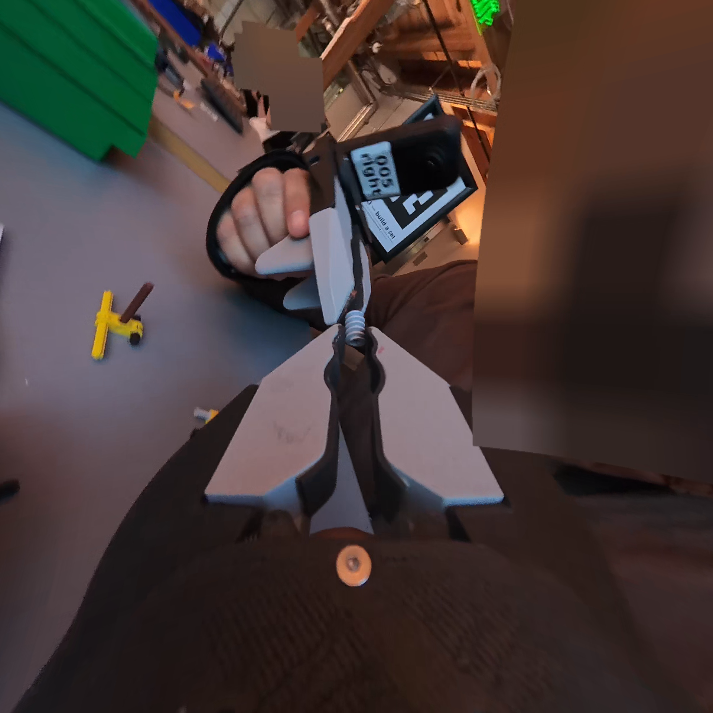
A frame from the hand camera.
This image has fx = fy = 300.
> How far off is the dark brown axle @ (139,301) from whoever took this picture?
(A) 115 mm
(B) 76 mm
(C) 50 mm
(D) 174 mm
D
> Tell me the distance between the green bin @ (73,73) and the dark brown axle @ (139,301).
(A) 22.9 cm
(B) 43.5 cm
A
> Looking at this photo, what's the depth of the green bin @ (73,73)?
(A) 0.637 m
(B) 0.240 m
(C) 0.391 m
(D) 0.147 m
B
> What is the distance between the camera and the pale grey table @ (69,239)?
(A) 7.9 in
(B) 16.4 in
A
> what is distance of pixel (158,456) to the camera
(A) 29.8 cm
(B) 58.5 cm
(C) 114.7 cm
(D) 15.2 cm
D
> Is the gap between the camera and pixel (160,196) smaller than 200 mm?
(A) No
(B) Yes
A
